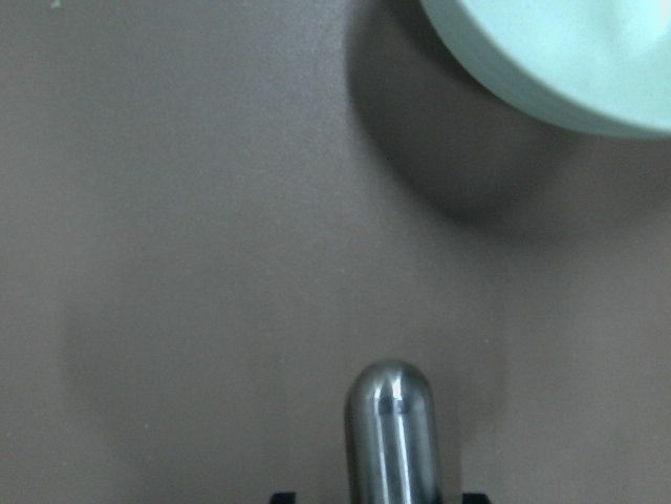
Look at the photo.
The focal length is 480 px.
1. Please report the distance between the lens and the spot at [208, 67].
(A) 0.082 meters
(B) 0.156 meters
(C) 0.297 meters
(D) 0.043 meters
B
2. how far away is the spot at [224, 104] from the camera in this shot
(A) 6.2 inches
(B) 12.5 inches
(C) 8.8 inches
A
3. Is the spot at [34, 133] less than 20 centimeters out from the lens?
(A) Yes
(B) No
A
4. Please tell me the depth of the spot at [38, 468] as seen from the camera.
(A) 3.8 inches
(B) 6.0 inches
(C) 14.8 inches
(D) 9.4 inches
B
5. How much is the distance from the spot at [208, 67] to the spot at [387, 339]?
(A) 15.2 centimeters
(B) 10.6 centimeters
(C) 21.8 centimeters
B
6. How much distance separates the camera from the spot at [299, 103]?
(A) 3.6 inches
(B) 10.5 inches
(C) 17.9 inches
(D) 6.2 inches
D
